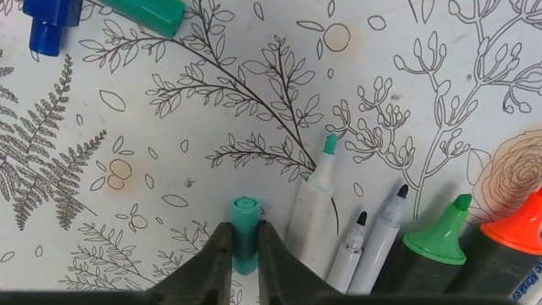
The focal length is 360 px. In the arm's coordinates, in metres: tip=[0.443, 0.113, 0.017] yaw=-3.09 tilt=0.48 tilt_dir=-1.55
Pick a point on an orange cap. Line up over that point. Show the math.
Orange cap: pixel (516, 232)
Going straight down, the gripper lands at: (246, 229)
Gap right in the image ≈ 0.105 m
Gap up in the image ≈ 0.005 m
Image right, in the arm's axes = (cos(yaw), sin(yaw)) = (cos(-3.09), sin(-3.09)) = (-0.999, -0.052)
Image up, in the arm's axes = (-sin(yaw), cos(yaw)) = (0.052, -0.999)
Move = gap right × image right + gap up × image up = 0.105 × (-0.999, -0.052) + 0.005 × (0.052, -0.999) = (-0.105, -0.010) m
Target = tip + move = (0.443, 0.113) + (-0.105, -0.010) = (0.338, 0.103) m
Distance to move = √((-0.105)² + (-0.010)²) = 0.105 m
Lined up before the move (within 0.02 m)? 0.105 ≥ 0.02, so no
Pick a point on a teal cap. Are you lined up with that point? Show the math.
Teal cap: pixel (245, 209)
Going straight down, the gripper lands at: (246, 229)
Gap right in the image ≈ 0.001 m
Gap up in the image ≈ 0.013 m
Image right, in the arm's axes = (cos(yaw), sin(yaw)) = (cos(-3.09), sin(-3.09)) = (-0.999, -0.052)
Image up, in the arm's axes = (-sin(yaw), cos(yaw)) = (0.052, -0.999)
Move = gap right × image right + gap up × image up = 0.001 × (-0.999, -0.052) + 0.013 × (0.052, -0.999) = (0.000, -0.013) m
Target = tip + move = (0.443, 0.113) + (0.000, -0.013) = (0.443, 0.100) m
Distance to move = √(0.000² + (-0.013)²) = 0.013 m
Lined up (within 0.02 m)? 0.013 < 0.02, so yes
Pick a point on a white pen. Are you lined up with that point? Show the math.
White pen: pixel (347, 257)
Going straight down, the gripper lands at: (246, 229)
Gap right in the image ≈ 0.042 m
Gap up in the image ≈ -0.011 m
Image right, in the arm's axes = (cos(yaw), sin(yaw)) = (cos(-3.09), sin(-3.09)) = (-0.999, -0.052)
Image up, in the arm's axes = (-sin(yaw), cos(yaw)) = (0.052, -0.999)
Move = gap right × image right + gap up × image up = 0.042 × (-0.999, -0.052) + (-0.011) × (0.052, -0.999) = (-0.043, 0.009) m
Target = tip + move = (0.443, 0.113) + (-0.043, 0.009) = (0.400, 0.122) m
Distance to move = √((-0.043)² + 0.009²) = 0.044 m
Lined up (within 0.02 m)? 0.044 ≥ 0.02, so no
